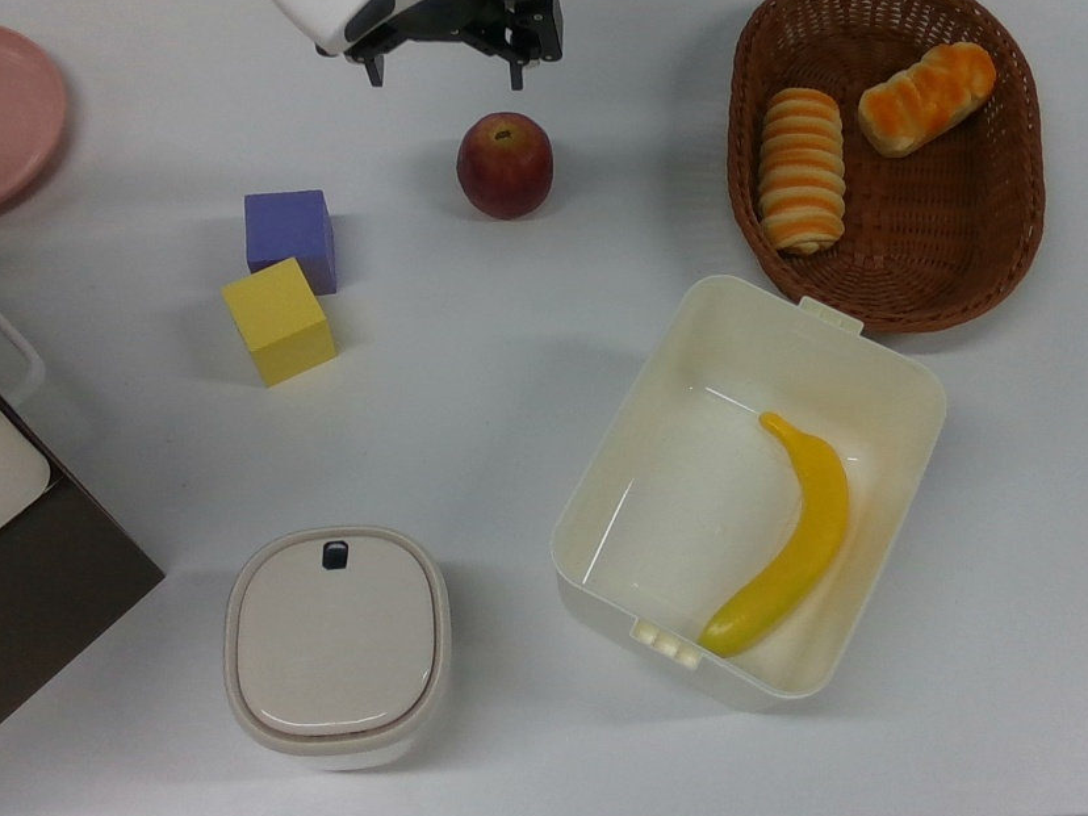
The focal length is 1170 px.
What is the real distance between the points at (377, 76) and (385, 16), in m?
0.117
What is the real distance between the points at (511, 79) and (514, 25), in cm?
3.9
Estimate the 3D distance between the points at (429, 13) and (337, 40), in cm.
7.3
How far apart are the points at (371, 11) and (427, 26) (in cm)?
6.9
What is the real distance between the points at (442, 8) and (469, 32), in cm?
5.9
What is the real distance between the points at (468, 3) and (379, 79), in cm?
14.5
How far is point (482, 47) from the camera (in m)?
0.707
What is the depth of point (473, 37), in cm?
69.6
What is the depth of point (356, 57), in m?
0.733
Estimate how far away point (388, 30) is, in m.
0.695
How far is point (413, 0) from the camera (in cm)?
62.1
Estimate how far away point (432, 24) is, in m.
0.644
